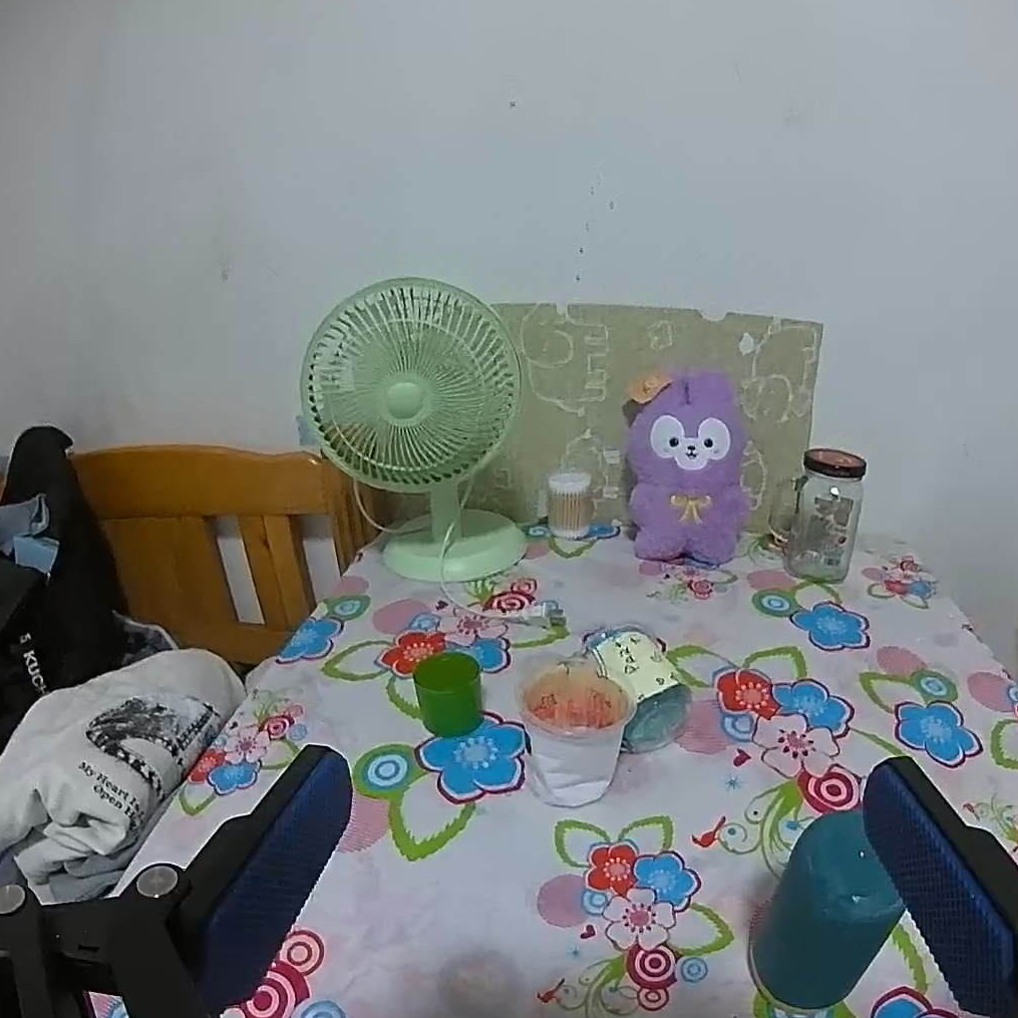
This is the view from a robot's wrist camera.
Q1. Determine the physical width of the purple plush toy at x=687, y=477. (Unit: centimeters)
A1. About 12.8 centimeters.

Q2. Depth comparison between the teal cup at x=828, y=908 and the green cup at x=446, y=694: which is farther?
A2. The more distant is the green cup.

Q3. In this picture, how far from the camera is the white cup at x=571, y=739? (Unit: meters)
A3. Around 0.360 meters.

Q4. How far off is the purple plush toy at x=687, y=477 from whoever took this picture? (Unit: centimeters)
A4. Estimated at 67.9 centimeters.

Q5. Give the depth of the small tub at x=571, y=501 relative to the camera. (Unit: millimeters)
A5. The small tub at x=571, y=501 sits about 750 millimeters away.

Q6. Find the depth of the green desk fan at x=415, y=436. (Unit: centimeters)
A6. It's 55.0 centimeters away.

